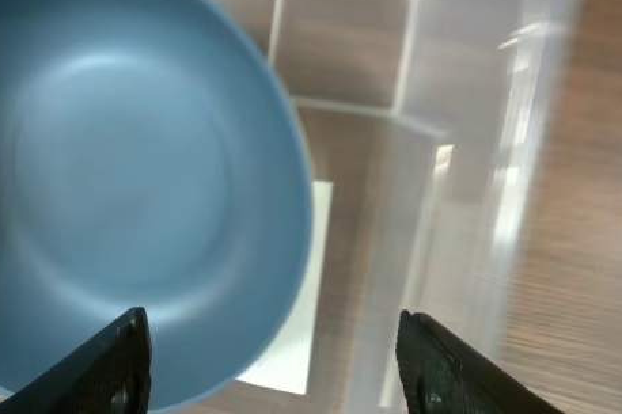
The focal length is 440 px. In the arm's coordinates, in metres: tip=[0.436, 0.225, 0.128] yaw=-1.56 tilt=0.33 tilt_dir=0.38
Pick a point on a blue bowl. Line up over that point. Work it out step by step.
Blue bowl: at (82, 178)
Going straight down, the gripper lands at: (312, 229)
Offset right in the image ~ -0.127 m
Offset up in the image ~ 0.012 m
Image right, in the arm's axes = (cos(yaw), sin(yaw)) = (cos(-1.56), sin(-1.56)) = (0.011, -1.000)
Image up, in the arm's axes = (-sin(yaw), cos(yaw)) = (1.000, 0.011)
Move = offset right * image right + offset up * image up = -0.127 * (0.011, -1.000) + 0.012 * (1.000, 0.011) = (0.011, 0.127) m
Target = tip + move = (0.436, 0.225) + (0.011, 0.127) = (0.447, 0.352) m
Length of the move = sqrt(0.011**2 + 0.127**2) = 0.127 m
Lined up before moving (within 0.02 m)? 0.127 >= 0.02, so no
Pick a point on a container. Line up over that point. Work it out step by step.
Container: at (405, 19)
Going straight down, the gripper lands at: (312, 229)
Offset right in the image ~ 0.041 m
Offset up in the image ~ 0.094 m
Image right, in the arm's axes = (cos(yaw), sin(yaw)) = (cos(-1.56), sin(-1.56)) = (0.011, -1.000)
Image up, in the arm's axes = (-sin(yaw), cos(yaw)) = (1.000, 0.011)
Move = offset right * image right + offset up * image up = 0.041 * (0.011, -1.000) + 0.094 * (1.000, 0.011) = (0.094, -0.040) m
Target = tip + move = (0.436, 0.225) + (0.094, -0.040) = (0.530, 0.185) m
Length of the move = sqrt(0.094**2 + (-0.040)**2) = 0.102 m
Lined up before moving (within 0.02 m)? 0.102 >= 0.02, so no
